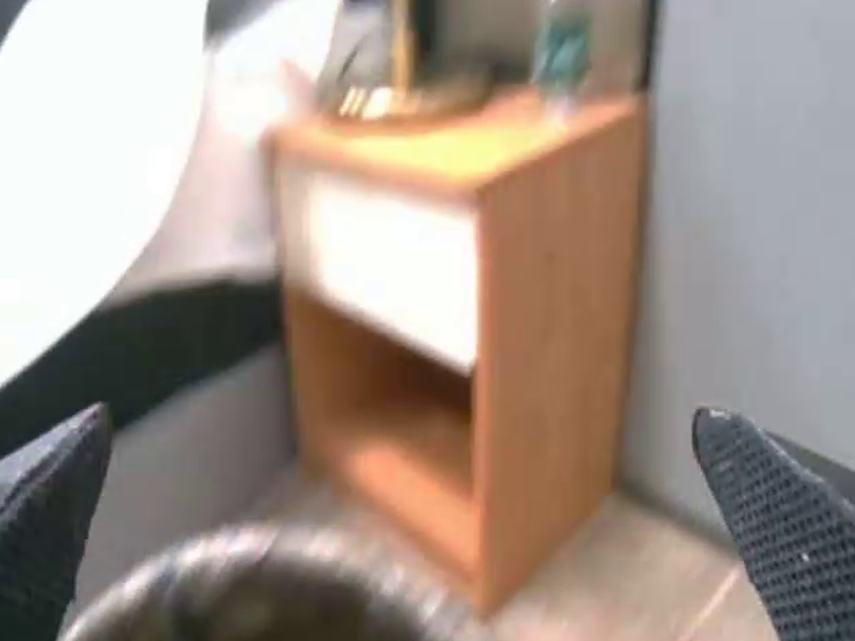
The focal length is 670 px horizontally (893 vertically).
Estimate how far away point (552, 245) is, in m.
0.70
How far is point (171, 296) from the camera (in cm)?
85.9
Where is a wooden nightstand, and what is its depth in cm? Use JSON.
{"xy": [462, 255], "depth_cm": 64.0}
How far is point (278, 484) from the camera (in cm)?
105.6
